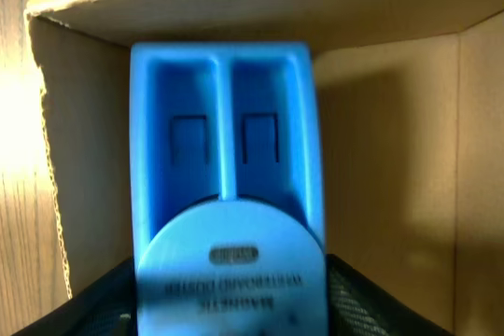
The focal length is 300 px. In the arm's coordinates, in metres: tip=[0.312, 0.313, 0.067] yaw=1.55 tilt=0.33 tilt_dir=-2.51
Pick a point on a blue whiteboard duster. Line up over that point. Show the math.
Blue whiteboard duster: at (228, 215)
Where the gripper would land: (229, 277)
Gap right in the picture: about 0.002 m
Gap up in the picture: about 0.024 m
Picture right, in the arm's axes = (cos(yaw), sin(yaw)) = (cos(1.55), sin(1.55)) = (0.021, 1.000)
Picture up, in the arm's axes = (-sin(yaw), cos(yaw)) = (-1.000, 0.021)
Move = gap right * picture right + gap up * picture up = 0.002 * (0.021, 1.000) + 0.024 * (-1.000, 0.021) = (-0.024, 0.003) m
Goal = tip + move = (0.312, 0.313) + (-0.024, 0.003) = (0.288, 0.316) m
Distance to move = sqrt((-0.024)^2 + 0.003^2) = 0.024 m
Lined up already (within 0.02 m)? 0.024 >= 0.02, so no
